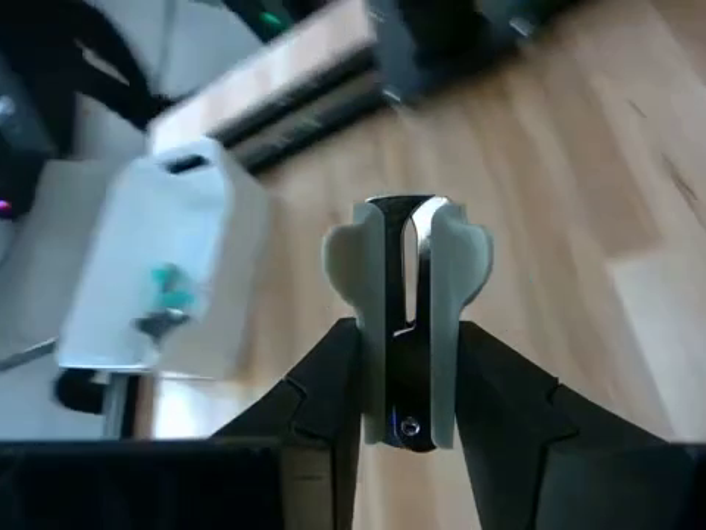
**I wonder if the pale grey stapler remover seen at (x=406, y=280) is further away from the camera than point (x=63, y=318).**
No.

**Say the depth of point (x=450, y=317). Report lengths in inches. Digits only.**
3.8

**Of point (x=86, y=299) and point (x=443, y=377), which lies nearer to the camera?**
point (x=443, y=377)

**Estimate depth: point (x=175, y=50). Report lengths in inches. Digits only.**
108.2

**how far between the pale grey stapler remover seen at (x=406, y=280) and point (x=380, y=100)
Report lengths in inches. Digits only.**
13.9

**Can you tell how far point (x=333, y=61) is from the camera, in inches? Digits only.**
18.0

